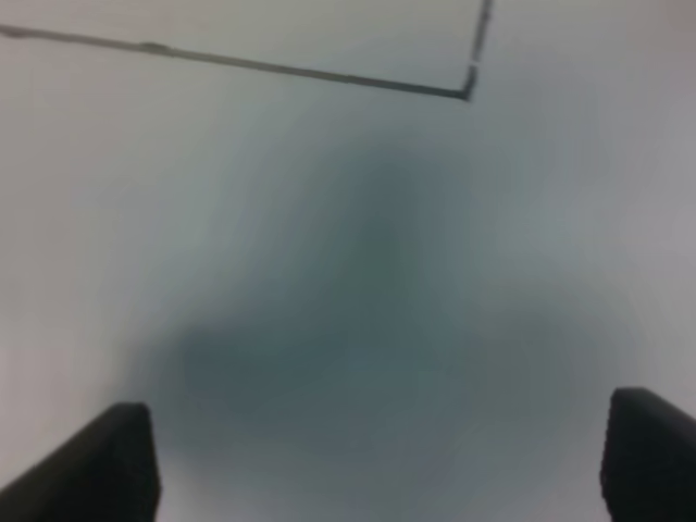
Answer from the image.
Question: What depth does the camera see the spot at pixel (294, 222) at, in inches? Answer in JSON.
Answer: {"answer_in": 7.5}

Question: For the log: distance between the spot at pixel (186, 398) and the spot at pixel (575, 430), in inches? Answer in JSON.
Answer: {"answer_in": 4.3}

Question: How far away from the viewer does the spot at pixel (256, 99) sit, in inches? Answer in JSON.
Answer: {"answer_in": 7.6}

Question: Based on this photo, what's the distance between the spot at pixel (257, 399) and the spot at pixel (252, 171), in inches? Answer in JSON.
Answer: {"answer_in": 2.6}

